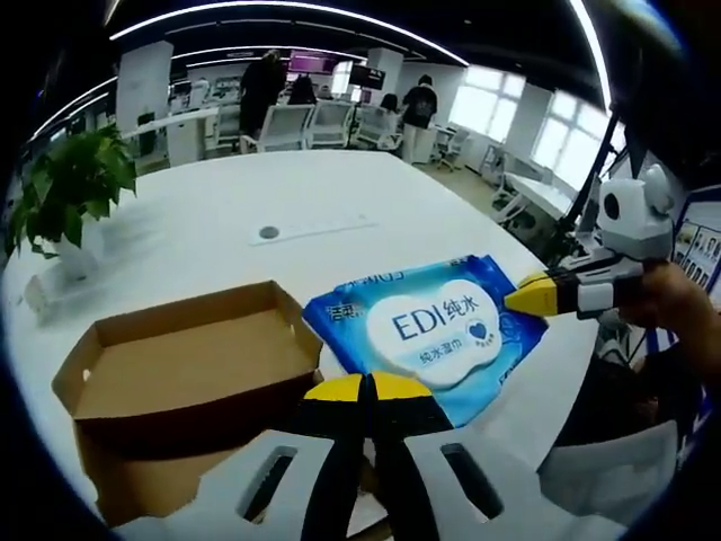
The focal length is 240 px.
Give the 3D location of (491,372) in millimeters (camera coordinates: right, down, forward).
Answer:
(82, 69, 132)

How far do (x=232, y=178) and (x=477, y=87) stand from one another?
18.763 feet

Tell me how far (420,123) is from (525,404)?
3.591m

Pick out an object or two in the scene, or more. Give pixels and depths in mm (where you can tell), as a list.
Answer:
- round grommet (269, 232): 440 mm
- potted plant (65, 193)
- open brown cardboard shoe box (168, 366)

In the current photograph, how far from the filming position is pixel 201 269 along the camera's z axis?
1.083ft

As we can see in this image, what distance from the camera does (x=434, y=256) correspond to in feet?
1.606

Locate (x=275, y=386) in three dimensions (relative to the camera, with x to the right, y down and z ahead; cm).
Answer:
(-7.3, 9.3, 16.0)

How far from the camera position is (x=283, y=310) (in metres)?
0.267

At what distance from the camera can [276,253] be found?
401 mm

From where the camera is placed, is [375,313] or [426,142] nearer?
[375,313]

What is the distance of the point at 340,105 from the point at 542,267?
2.548 metres

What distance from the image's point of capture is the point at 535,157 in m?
3.459

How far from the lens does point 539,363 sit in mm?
320

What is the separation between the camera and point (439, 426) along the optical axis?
6.4 centimetres

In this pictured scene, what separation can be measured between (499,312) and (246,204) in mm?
551

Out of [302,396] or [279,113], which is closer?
[302,396]

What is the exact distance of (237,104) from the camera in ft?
6.758

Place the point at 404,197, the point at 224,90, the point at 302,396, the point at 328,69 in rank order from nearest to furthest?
1. the point at 302,396
2. the point at 404,197
3. the point at 328,69
4. the point at 224,90
